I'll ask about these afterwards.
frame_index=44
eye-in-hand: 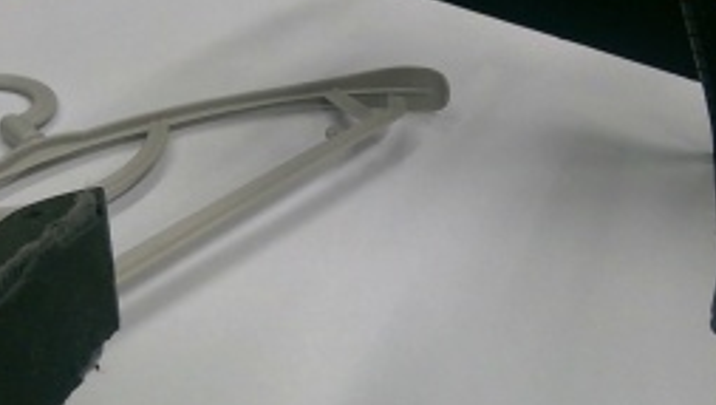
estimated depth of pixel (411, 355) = 25.0 cm.
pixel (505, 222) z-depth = 31.8 cm.
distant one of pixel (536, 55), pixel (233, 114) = Pixel (536, 55).
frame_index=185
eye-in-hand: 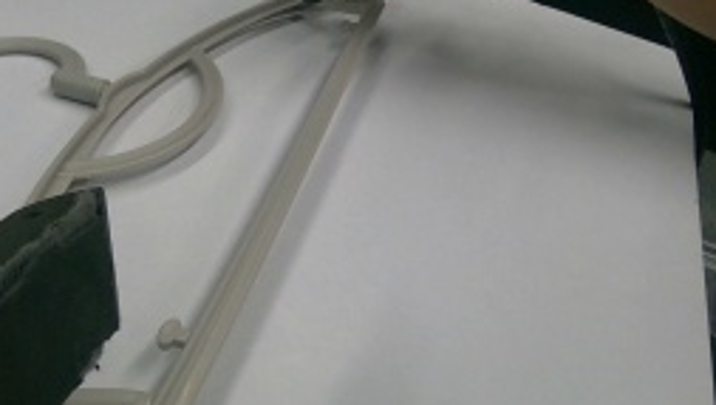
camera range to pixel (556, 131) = 35.7 cm.
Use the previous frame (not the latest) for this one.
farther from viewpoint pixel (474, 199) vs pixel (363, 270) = Pixel (474, 199).
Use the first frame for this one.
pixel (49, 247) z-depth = 7.2 cm.
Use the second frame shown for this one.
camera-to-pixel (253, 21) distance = 38.5 cm.
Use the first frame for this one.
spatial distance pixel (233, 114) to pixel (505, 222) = 16.5 cm.
